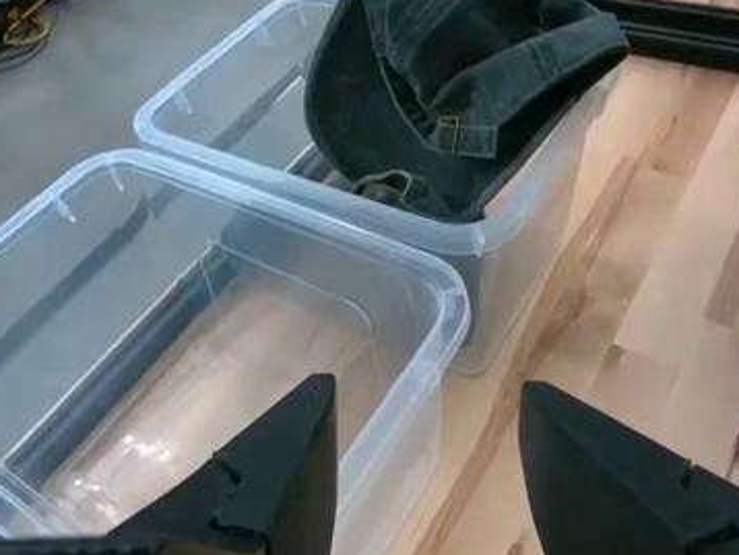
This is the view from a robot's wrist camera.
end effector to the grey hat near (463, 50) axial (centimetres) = 29
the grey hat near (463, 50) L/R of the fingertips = right
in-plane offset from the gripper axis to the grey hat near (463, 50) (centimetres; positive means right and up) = [4, 5]
